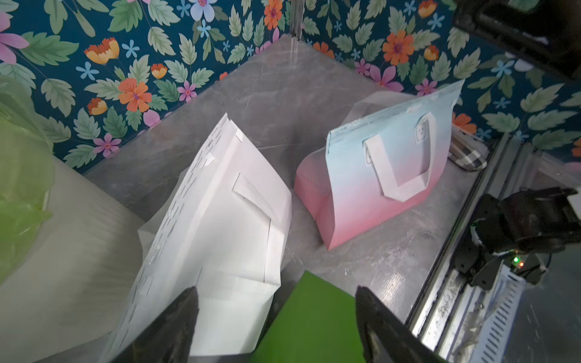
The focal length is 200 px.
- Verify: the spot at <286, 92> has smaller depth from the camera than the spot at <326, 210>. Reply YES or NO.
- NO
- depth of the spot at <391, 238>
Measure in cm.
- Looks like 43.8cm.
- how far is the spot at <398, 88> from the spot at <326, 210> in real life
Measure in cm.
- About 56.4cm, straight-line.
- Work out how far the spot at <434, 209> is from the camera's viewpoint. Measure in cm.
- Somewhere near 46.9cm.
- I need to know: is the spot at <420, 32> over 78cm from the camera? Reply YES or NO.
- NO
